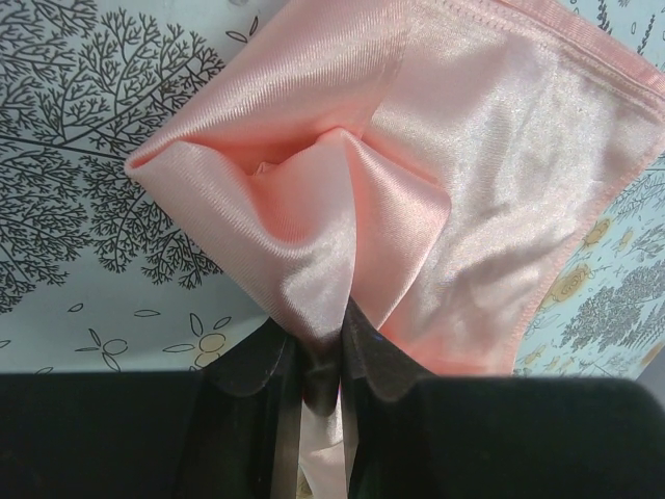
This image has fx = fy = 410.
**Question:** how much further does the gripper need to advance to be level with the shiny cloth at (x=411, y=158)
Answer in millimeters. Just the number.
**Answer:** 37

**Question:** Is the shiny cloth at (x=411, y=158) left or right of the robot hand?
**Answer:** right

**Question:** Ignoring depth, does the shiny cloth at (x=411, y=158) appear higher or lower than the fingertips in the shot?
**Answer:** higher

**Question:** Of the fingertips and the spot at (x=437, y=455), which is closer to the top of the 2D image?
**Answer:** the fingertips

